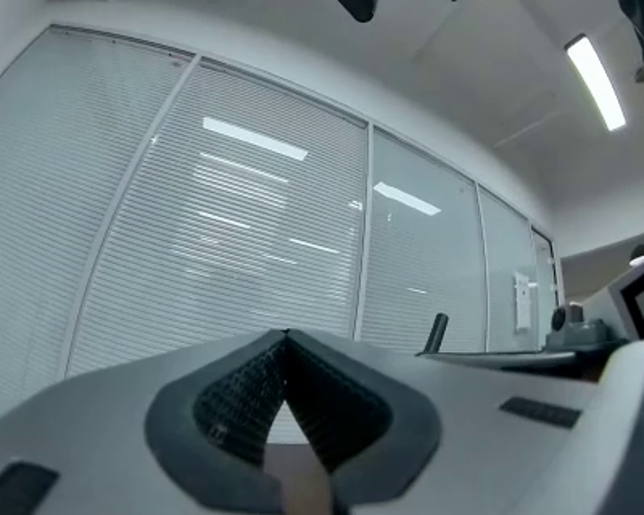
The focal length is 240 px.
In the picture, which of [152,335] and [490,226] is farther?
[490,226]

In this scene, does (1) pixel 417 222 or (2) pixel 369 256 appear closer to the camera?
(2) pixel 369 256

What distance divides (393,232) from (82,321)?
145.4cm

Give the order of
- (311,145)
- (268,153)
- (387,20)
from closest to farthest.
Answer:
(268,153)
(311,145)
(387,20)

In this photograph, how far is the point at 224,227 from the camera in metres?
0.915

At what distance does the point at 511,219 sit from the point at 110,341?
9.906 feet

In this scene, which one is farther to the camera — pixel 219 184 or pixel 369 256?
pixel 369 256

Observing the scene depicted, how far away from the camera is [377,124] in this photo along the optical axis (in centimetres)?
140.1

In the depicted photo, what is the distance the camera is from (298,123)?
1.157 m

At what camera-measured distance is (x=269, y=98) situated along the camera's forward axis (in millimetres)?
1102

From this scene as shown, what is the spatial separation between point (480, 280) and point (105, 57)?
8.905 feet

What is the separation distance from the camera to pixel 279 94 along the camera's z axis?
1134 millimetres

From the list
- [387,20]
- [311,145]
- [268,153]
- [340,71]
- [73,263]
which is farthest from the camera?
[387,20]

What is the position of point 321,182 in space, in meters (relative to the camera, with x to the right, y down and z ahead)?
(0.001, -0.366, 1.158)

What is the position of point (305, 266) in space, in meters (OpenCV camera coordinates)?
(-0.072, 0.039, 1.052)

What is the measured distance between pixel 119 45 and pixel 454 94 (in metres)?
2.971

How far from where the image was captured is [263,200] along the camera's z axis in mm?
1006

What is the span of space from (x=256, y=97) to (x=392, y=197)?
3.059 ft

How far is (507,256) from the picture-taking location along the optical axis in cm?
193.4

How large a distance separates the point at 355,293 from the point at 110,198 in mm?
1122

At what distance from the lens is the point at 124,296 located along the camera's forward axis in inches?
28.07

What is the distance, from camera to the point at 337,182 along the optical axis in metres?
1.202

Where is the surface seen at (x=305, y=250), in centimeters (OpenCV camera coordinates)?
(-7.3, -3.1, 106.3)
